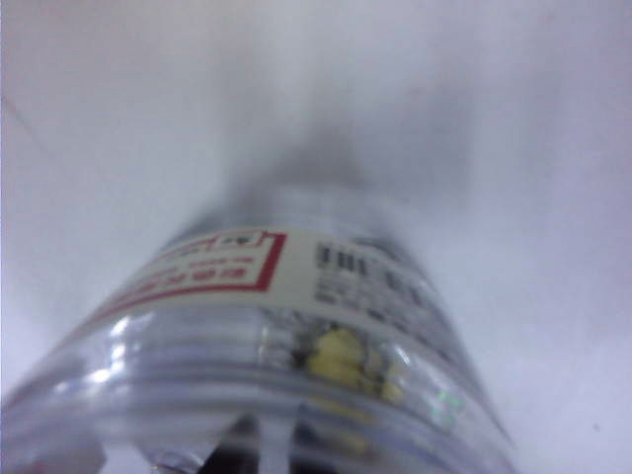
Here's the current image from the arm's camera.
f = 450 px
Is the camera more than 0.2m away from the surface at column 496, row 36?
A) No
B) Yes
A) No
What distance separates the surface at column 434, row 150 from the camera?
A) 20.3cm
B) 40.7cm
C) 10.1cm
C) 10.1cm
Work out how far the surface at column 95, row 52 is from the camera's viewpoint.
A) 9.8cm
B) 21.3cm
A) 9.8cm
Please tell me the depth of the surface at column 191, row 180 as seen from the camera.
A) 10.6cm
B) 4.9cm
A) 10.6cm
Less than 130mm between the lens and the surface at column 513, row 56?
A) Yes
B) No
A) Yes
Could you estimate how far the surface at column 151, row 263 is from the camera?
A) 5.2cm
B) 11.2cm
B) 11.2cm
